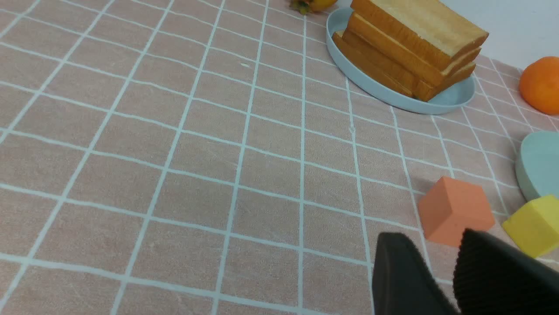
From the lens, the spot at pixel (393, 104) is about 42.7 centimetres away.
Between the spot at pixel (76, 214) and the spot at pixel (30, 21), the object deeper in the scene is the spot at pixel (30, 21).
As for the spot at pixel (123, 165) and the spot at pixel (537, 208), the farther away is the spot at pixel (537, 208).
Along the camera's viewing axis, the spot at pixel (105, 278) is 21.4 centimetres out.
